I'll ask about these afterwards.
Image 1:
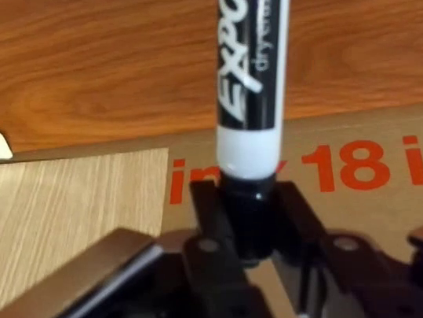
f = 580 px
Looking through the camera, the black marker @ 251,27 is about 0.137 metres away.
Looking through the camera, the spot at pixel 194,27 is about 0.281 metres away.
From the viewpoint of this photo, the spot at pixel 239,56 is 0.141 metres away.
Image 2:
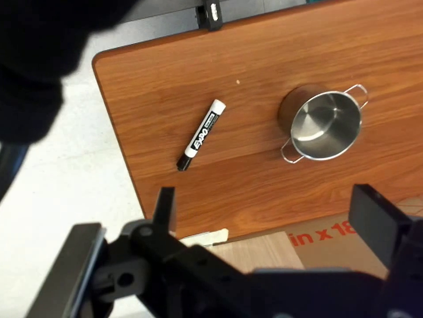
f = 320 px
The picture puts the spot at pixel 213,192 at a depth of 0.525 metres.
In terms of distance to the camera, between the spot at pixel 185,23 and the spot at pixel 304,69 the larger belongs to the spot at pixel 185,23.
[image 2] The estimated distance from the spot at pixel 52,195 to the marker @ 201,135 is 1.109 metres.
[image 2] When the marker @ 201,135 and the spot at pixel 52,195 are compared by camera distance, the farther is the spot at pixel 52,195.
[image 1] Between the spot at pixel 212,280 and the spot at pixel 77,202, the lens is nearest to the spot at pixel 212,280.
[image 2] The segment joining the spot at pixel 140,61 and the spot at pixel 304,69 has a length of 0.228 metres.
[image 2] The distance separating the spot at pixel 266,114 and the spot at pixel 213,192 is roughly 0.150 metres.
